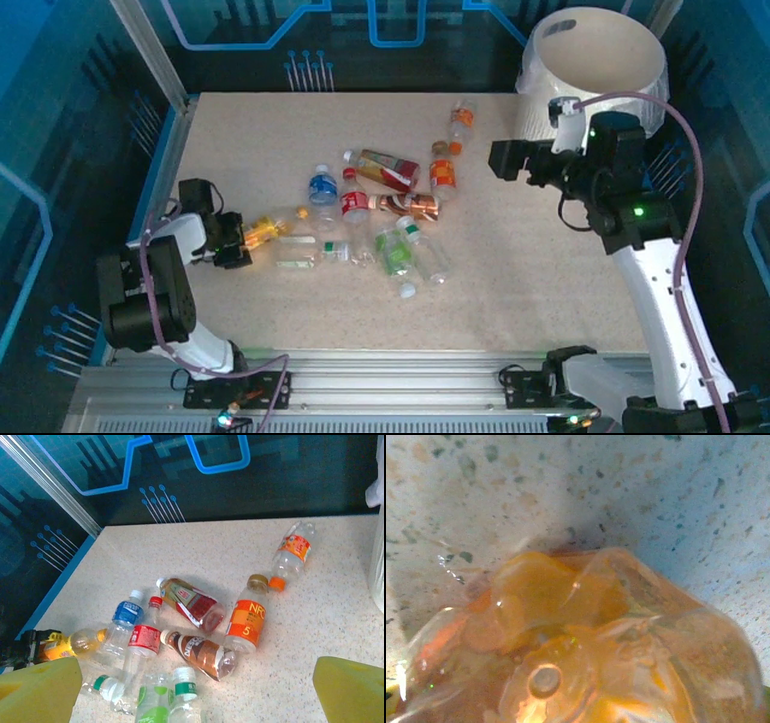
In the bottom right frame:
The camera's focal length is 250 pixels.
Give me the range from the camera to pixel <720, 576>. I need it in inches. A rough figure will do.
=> approx. 4 in
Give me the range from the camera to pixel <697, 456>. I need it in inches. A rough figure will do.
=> approx. 2 in
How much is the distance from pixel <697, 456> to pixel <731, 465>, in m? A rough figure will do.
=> approx. 0.01 m
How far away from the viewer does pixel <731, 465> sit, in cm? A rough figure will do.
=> approx. 6 cm
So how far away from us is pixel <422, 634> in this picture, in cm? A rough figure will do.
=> approx. 6 cm
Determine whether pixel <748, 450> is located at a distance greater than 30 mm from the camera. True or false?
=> true
